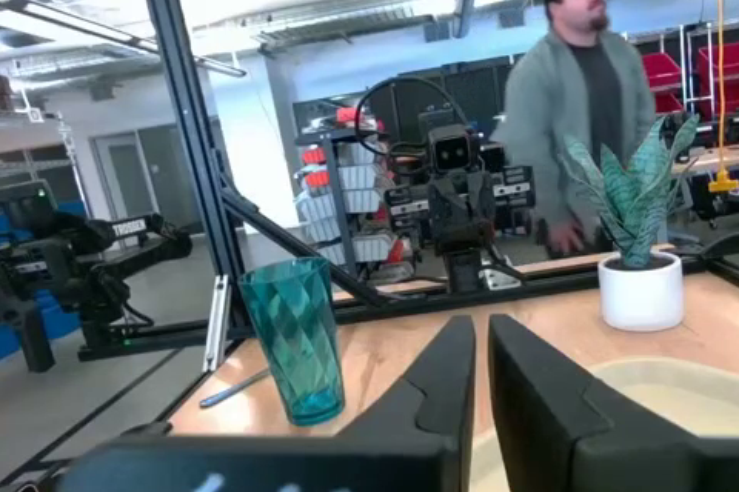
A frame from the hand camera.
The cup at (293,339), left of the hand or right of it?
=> left
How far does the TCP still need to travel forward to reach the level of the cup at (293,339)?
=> 30.0 cm
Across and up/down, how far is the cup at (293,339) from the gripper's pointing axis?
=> left by 13.8 cm, down by 18.3 cm
